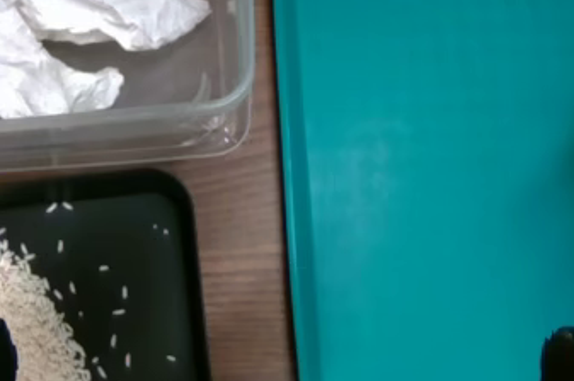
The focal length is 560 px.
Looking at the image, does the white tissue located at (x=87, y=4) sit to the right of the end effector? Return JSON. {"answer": false}
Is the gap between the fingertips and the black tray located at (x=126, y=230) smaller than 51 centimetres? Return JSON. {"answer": true}
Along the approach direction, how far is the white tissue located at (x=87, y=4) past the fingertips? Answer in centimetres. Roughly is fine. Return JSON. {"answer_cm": 23}
